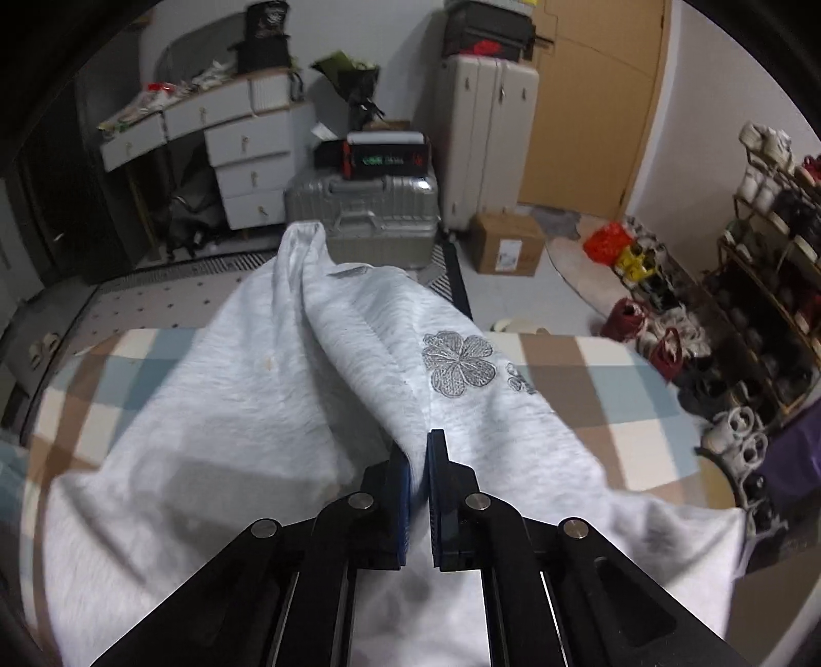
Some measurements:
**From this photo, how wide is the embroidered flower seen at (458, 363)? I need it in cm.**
3.7 centimetres.

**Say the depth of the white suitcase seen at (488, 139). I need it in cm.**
82.1 centimetres.

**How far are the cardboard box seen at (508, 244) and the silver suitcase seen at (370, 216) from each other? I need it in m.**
0.453 metres.

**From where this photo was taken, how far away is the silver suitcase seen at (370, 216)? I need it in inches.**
33.0 inches.

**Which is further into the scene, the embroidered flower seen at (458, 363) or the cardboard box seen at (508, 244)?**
The cardboard box.

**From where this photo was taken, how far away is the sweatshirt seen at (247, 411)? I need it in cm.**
15.0 centimetres.

